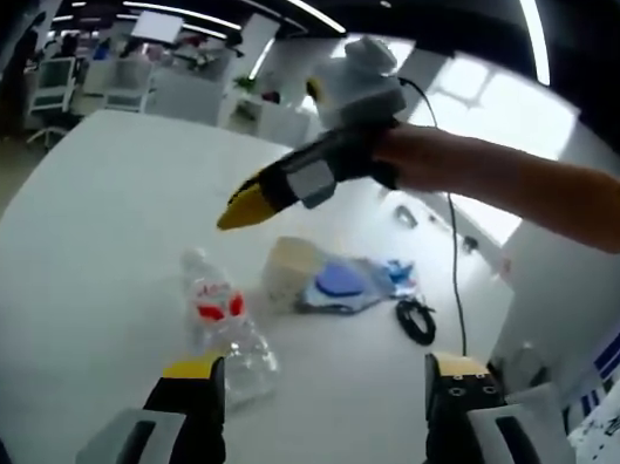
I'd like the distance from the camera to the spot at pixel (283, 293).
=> ~29.0 cm
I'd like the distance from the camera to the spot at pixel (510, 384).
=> ~124.2 cm
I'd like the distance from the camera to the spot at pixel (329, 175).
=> ~18.0 cm
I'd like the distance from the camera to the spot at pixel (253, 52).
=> ~419.1 cm
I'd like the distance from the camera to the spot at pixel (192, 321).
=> ~23.9 cm
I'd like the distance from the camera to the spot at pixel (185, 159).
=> ~55.3 cm
